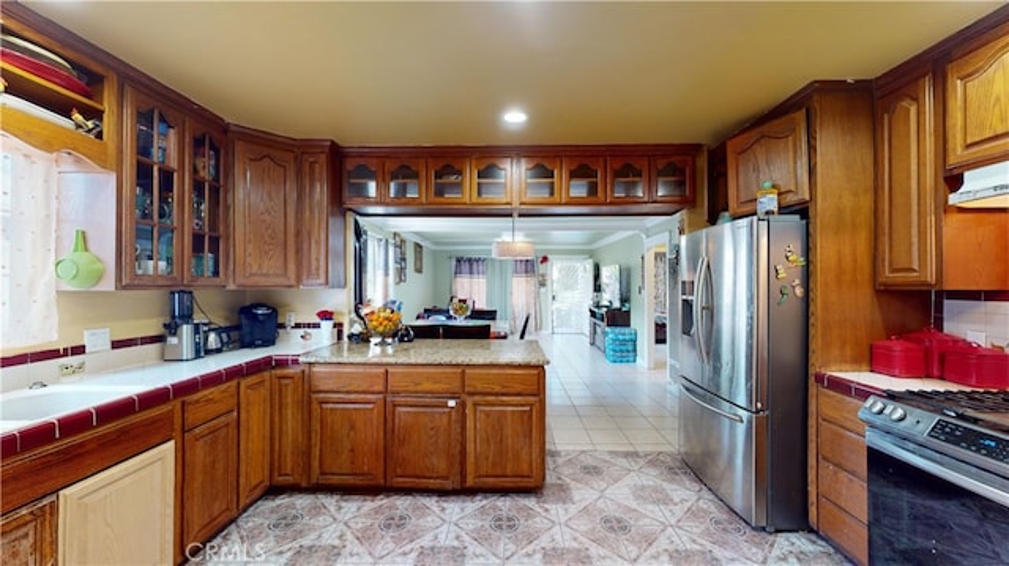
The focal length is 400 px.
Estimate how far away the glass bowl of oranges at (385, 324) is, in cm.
296.7
